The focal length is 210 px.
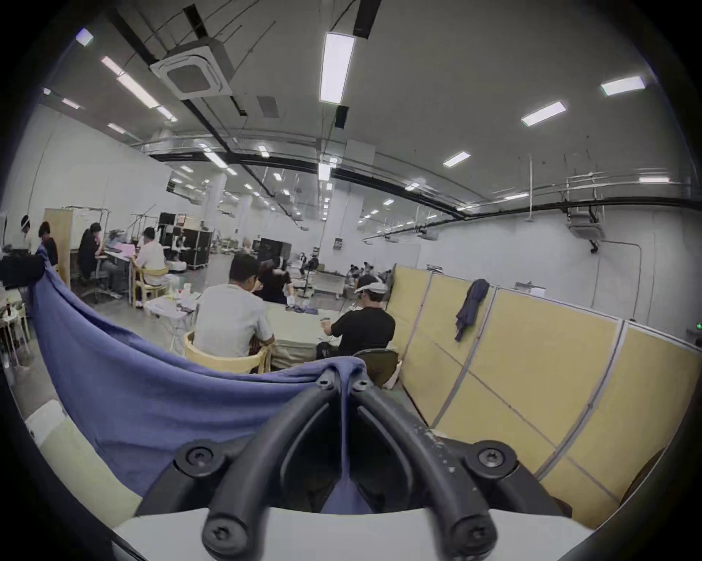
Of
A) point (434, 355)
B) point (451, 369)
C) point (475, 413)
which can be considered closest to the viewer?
point (475, 413)

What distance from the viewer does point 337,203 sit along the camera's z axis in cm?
605.6

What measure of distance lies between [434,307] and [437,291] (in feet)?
0.588

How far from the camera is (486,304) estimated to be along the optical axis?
137.3 centimetres

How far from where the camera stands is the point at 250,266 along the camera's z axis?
1.200m

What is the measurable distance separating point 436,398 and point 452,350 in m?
0.484

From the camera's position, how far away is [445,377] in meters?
1.599

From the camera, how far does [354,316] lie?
1.560 m

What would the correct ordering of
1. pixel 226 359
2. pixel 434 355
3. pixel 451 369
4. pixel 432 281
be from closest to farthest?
pixel 226 359
pixel 451 369
pixel 434 355
pixel 432 281

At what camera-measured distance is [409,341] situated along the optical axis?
2.430 meters

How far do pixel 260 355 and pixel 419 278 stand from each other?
211.4 cm

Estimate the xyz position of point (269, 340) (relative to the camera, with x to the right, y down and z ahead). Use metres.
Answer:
(-0.510, 0.374, 1.205)

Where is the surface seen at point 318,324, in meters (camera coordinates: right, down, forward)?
(-0.395, 0.517, 2.447)

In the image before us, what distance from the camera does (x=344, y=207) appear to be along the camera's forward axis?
19.996 feet

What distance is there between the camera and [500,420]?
2.931ft

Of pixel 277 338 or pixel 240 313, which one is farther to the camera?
pixel 277 338

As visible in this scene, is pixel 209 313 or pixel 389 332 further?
pixel 389 332

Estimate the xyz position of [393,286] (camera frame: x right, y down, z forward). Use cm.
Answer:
(70.3, 8.2, 339.8)

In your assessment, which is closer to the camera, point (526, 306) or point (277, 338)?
point (526, 306)

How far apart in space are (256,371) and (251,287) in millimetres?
529

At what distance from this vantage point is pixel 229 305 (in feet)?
3.419

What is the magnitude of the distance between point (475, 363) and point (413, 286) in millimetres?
1502

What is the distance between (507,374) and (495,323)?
14.90 inches
